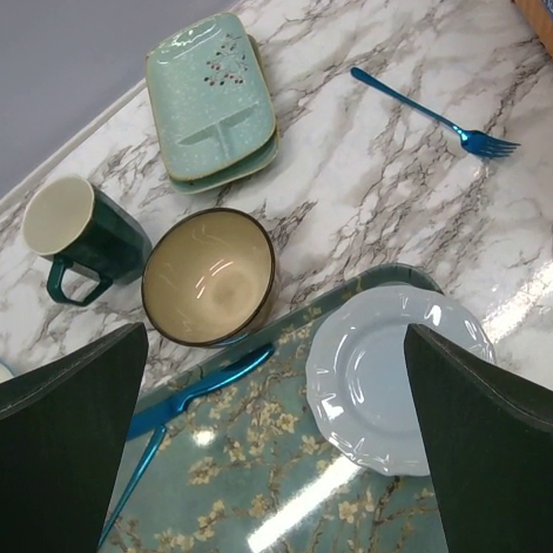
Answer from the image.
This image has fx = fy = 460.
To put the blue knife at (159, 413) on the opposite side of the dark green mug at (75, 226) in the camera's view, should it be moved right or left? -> left
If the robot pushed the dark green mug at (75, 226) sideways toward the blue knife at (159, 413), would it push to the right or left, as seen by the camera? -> right
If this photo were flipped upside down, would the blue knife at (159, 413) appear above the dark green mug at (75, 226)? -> yes
